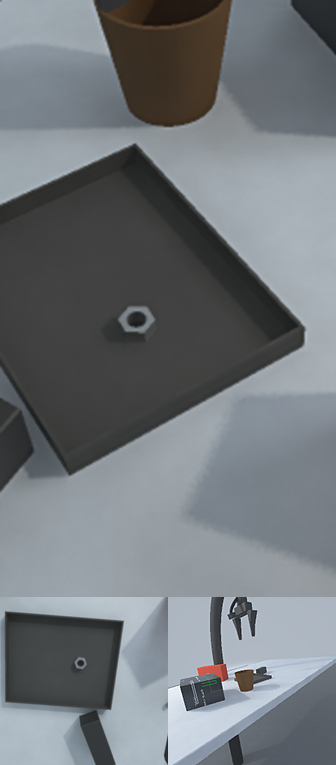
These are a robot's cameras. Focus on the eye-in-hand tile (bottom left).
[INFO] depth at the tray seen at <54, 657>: 30.6 cm
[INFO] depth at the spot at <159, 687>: 33.5 cm
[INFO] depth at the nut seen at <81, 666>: 30.5 cm
